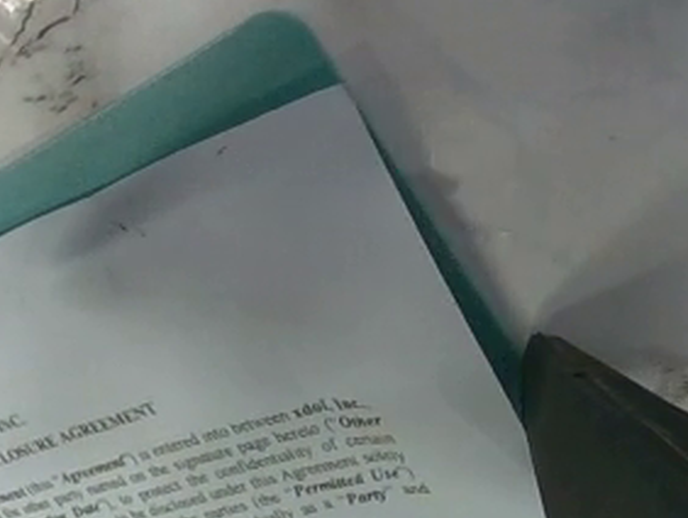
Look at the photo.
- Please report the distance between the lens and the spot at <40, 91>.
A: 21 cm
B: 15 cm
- B
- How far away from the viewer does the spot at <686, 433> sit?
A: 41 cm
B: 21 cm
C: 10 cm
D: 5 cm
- C
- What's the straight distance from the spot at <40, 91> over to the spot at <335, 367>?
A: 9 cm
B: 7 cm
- B
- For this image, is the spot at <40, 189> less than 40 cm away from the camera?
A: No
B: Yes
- B
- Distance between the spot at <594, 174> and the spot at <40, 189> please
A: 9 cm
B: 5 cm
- A
